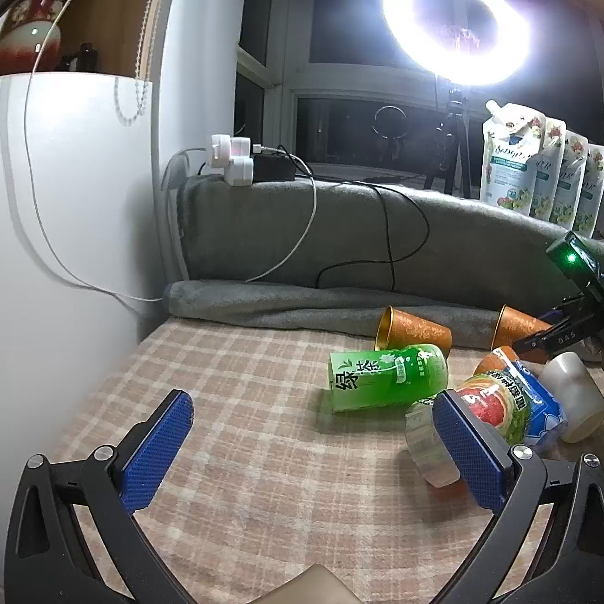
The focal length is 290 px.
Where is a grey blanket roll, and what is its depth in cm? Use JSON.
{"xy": [250, 305], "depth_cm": 38.6}
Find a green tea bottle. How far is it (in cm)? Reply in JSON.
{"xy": [364, 378], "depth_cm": 24.8}
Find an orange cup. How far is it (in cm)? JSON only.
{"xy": [400, 330], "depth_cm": 30.4}
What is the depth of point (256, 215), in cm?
38.0
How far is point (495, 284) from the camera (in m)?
0.362
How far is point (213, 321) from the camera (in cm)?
40.2
